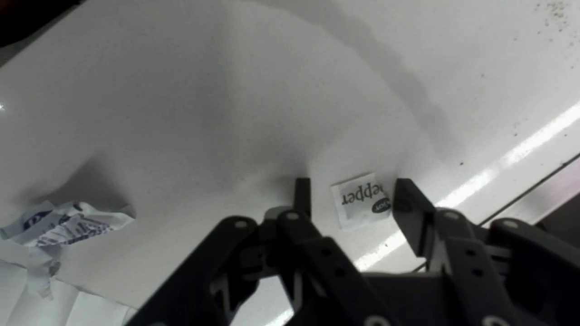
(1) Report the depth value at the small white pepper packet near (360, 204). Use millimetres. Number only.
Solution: 171
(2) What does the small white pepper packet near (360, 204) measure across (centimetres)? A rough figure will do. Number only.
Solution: 3
